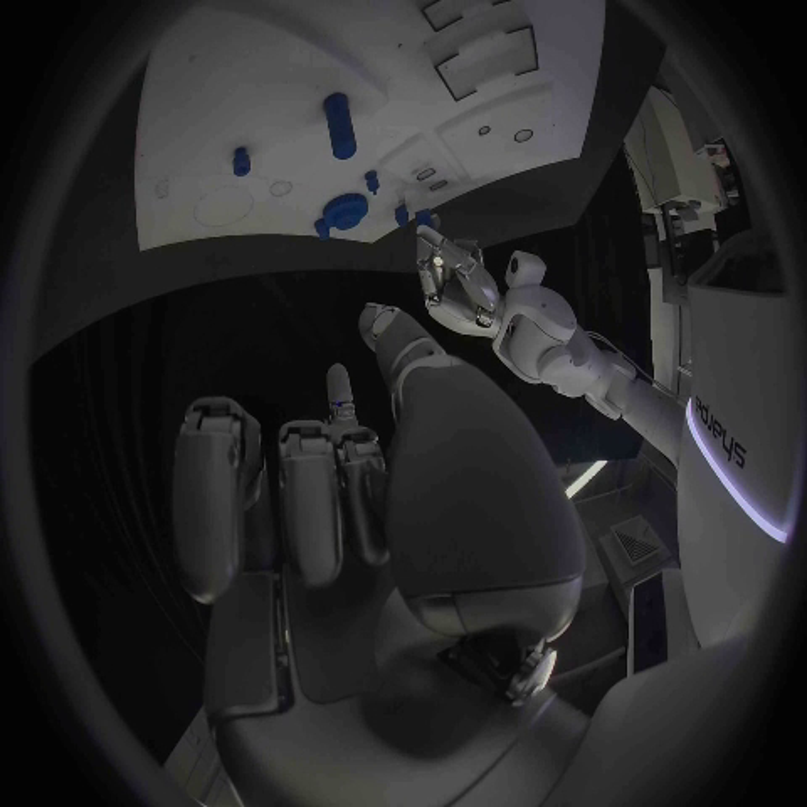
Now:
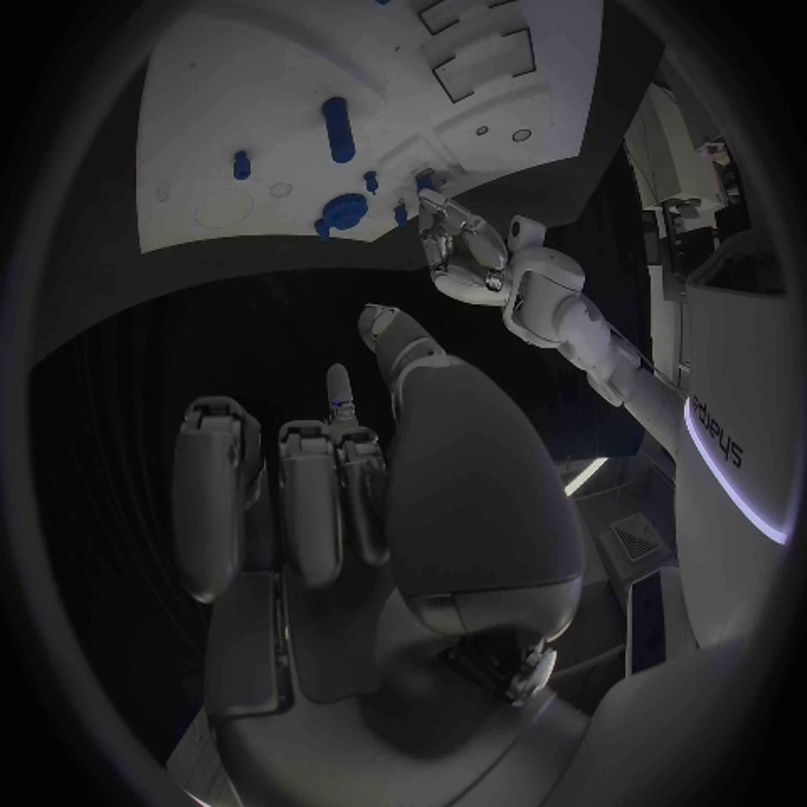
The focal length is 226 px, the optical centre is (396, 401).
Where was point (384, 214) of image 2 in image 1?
[384, 214]
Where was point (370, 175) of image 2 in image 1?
[371, 175]
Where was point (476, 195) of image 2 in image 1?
[477, 198]
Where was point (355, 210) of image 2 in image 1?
[356, 211]
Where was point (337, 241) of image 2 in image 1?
[337, 241]
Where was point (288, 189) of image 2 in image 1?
[288, 187]
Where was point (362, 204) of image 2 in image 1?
[362, 204]
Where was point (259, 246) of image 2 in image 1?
[259, 245]
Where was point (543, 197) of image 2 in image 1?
[544, 199]
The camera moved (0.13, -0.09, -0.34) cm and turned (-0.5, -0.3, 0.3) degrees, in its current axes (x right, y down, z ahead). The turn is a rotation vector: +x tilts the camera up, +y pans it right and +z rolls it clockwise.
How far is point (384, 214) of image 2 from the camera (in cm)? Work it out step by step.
Match in image 1: (384, 214)
Lens distortion: too large to triangulate
Depth ≈ 31.6 cm
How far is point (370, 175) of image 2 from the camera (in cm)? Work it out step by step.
Match in image 1: (371, 175)
Lens distortion: small
Without the rotation = (371, 175) rotated by (0.5, 0.3, -0.3) degrees = (371, 171)
Shift in y = 171 - 175 = -4 px, too small to triangulate
Depth ≈ 20.4 cm
